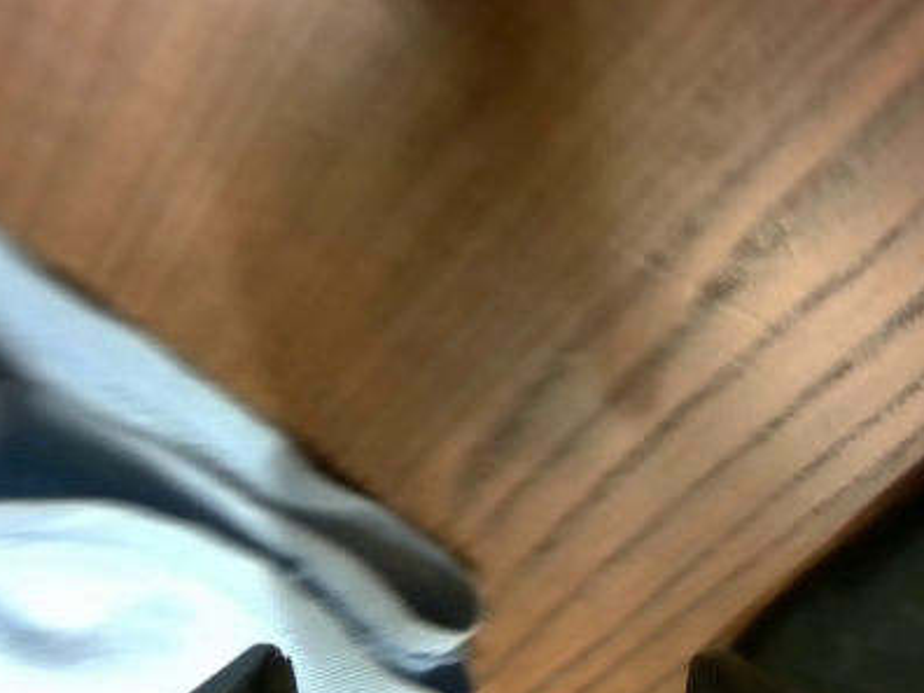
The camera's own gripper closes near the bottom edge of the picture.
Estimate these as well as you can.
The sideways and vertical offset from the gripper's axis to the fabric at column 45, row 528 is 7 cm to the left and 0 cm up.
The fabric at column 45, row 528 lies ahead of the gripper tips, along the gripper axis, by 3 cm.
